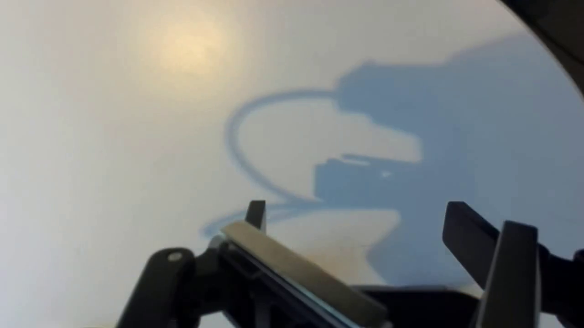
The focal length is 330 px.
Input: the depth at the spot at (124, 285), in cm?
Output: It's 33.2 centimetres away.
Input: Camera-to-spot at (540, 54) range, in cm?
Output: It's about 26.9 centimetres away.
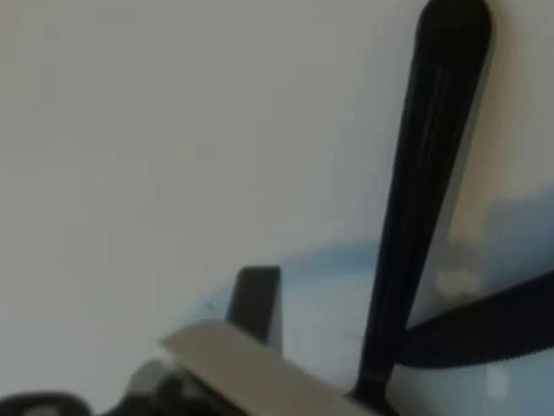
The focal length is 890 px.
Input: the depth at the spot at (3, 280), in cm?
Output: It's 22.8 centimetres away.
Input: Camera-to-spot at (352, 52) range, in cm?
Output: It's about 19.9 centimetres away.
